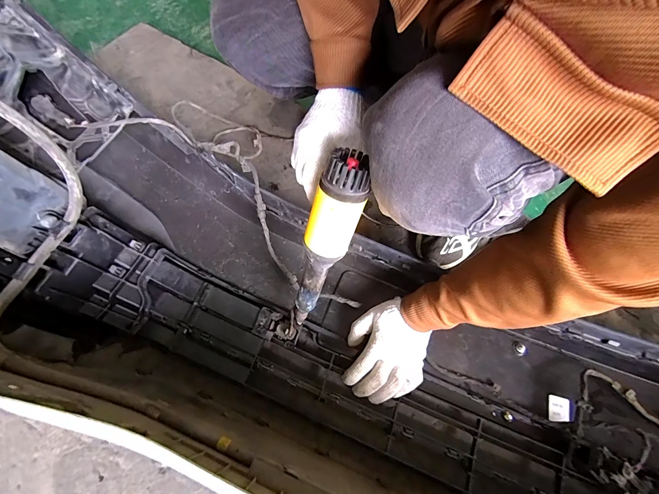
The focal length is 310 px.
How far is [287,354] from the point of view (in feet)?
1.769

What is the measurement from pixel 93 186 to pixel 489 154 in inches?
22.53

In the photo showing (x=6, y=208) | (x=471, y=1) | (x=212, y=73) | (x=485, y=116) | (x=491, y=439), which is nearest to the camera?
(x=471, y=1)

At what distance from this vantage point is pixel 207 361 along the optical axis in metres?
0.494

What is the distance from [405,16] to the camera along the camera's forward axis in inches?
8.71

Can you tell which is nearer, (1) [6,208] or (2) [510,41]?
(2) [510,41]

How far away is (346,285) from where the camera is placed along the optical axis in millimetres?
589

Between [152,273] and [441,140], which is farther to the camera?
[152,273]

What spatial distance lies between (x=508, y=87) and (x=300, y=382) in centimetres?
47.5

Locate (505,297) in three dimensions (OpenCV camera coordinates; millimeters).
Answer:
(205, 60, 357)

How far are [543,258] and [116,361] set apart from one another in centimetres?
58.7

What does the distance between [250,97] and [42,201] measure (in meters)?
0.524

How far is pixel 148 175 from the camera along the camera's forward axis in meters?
0.548

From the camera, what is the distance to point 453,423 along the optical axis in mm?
494

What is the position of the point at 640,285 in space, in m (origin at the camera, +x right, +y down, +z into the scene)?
(0.270, 0.034, 0.266)

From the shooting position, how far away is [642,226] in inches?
9.05

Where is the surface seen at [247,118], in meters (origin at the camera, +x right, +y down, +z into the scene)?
(-0.200, -0.311, 0.742)

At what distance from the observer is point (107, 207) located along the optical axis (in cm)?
50.8

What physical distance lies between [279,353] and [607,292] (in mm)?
456

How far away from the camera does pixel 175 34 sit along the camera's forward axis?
0.878m

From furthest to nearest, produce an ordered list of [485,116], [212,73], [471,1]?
[212,73], [485,116], [471,1]

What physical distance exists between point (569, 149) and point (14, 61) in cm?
61.9

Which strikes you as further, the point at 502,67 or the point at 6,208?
the point at 6,208
